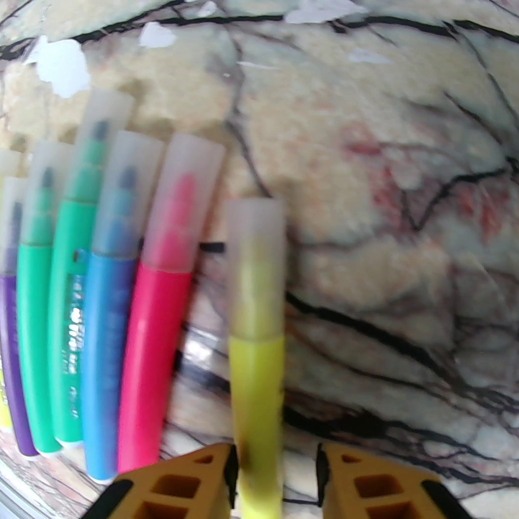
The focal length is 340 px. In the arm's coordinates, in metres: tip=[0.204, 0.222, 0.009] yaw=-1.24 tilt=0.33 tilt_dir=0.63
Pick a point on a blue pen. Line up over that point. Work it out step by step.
Blue pen: pixel (127, 190)
Where the gripper would land: (289, 411)
Error right in the picture ≈ -0.045 m
Error up in the picture ≈ 0.068 m
Picture right, in the arm's axes = (cos(yaw), sin(yaw)) = (cos(-1.24), sin(-1.24)) = (0.325, -0.946)
Picture up, in the arm's axes = (-sin(yaw), cos(yaw)) = (0.946, 0.325)
Move = error right * picture right + error up * picture up = -0.045 * (0.325, -0.946) + 0.068 * (0.946, 0.325) = (0.050, 0.065) m
Target = tip + move = (0.204, 0.222) + (0.050, 0.065) = (0.254, 0.287) m
Length of the move = sqrt(0.050^2 + 0.065^2) = 0.082 m
Already lined up (within 0.02 m)? 0.082 >= 0.02, so no
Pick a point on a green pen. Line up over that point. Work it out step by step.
Green pen: pixel (109, 109)
Where the gripper would land: (289, 411)
Error right in the picture ≈ -0.059 m
Error up in the picture ≈ 0.097 m
Picture right, in the arm's axes = (cos(yaw), sin(yaw)) = (cos(-1.24), sin(-1.24)) = (0.325, -0.946)
Picture up, in the arm's axes = (-sin(yaw), cos(yaw)) = (0.946, 0.325)
Move = error right * picture right + error up * picture up = -0.059 * (0.325, -0.946) + 0.097 * (0.946, 0.325) = (0.073, 0.087) m
Target = tip + move = (0.204, 0.222) + (0.073, 0.087) = (0.277, 0.309) m
Length of the move = sqrt(0.073^2 + 0.087^2) = 0.114 m
Already lined up (within 0.02 m)? 0.114 >= 0.02, so no
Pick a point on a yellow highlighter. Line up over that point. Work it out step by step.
Yellow highlighter: pixel (256, 246)
Where the gripper would land: (289, 411)
Error right in the picture ≈ -0.007 m
Error up in the picture ≈ 0.053 m
Picture right, in the arm's axes = (cos(yaw), sin(yaw)) = (cos(-1.24), sin(-1.24)) = (0.325, -0.946)
Picture up, in the arm's axes = (-sin(yaw), cos(yaw)) = (0.946, 0.325)
Move = error right * picture right + error up * picture up = -0.007 * (0.325, -0.946) + 0.053 * (0.946, 0.325) = (0.048, 0.024) m
Target = tip + move = (0.204, 0.222) + (0.048, 0.024) = (0.252, 0.246) m
Length of the move = sqrt(0.048^2 + 0.024^2) = 0.054 m
Already lined up (within 0.02 m)? 0.054 >= 0.02, so no
